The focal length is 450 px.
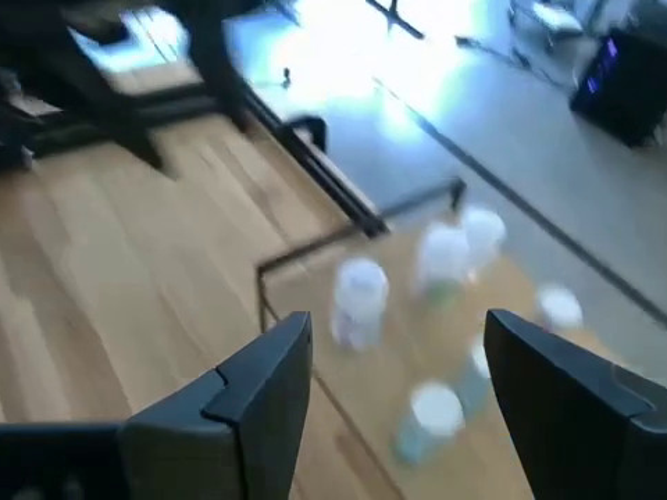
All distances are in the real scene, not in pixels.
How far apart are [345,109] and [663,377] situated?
1.808 m

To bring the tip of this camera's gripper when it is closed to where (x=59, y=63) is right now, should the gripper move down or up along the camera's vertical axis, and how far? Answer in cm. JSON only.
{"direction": "up", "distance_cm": 9.6}

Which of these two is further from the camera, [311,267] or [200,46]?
[311,267]

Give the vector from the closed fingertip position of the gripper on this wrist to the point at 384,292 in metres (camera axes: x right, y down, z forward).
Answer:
(0.015, 0.008, 0.177)

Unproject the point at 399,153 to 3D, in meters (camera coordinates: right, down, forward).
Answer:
(0.321, -0.463, 2.144)

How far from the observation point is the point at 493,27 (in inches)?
125.92

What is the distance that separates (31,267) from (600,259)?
195.7 centimetres

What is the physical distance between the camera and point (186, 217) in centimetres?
57.8

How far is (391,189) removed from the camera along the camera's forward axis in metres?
1.964

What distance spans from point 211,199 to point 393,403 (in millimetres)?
405

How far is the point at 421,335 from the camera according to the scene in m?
0.327

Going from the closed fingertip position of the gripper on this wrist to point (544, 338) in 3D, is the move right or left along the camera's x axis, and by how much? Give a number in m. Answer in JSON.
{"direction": "right", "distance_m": 0.023}

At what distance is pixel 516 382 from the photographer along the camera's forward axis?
88 millimetres

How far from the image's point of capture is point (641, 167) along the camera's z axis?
2286mm

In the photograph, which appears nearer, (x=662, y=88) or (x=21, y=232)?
(x=21, y=232)

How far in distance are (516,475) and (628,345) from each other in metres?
1.609

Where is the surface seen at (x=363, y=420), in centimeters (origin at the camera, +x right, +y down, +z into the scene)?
(1.9, 10.7, 28.2)

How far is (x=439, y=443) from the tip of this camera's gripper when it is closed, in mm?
160

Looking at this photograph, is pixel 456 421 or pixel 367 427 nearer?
pixel 456 421

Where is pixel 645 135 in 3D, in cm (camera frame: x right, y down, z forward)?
(172.7, -63.5, 236.0)

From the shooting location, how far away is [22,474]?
3.7 centimetres

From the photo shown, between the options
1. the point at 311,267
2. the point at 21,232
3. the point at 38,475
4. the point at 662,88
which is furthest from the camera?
the point at 662,88

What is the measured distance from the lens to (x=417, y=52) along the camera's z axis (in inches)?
112.40

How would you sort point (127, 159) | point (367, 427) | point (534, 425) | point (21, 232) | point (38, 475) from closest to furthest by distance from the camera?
point (38, 475) → point (534, 425) → point (367, 427) → point (21, 232) → point (127, 159)

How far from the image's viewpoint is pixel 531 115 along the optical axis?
2501mm

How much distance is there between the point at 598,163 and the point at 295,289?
2450mm

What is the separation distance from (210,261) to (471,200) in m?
1.641
